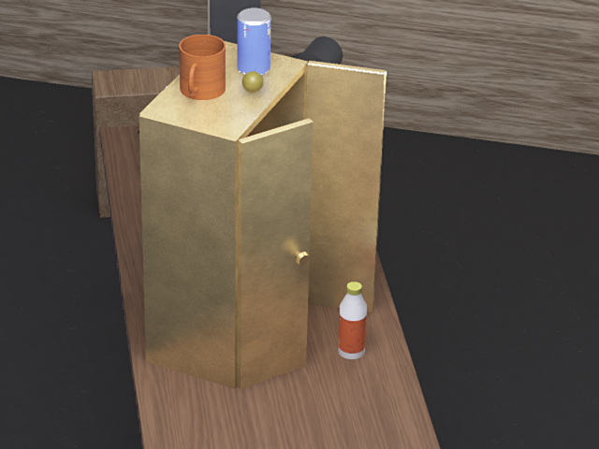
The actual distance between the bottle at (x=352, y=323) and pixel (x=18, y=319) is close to 1.9 meters.
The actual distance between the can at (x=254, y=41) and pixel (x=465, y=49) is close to 2.7 meters.
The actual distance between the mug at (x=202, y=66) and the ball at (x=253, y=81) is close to 0.1 meters.
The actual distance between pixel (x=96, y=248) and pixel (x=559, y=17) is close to 1.6 meters.
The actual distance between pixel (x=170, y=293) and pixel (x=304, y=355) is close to 0.3 meters.
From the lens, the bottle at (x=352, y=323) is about 4.2 meters away.
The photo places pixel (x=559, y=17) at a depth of 6.4 meters.
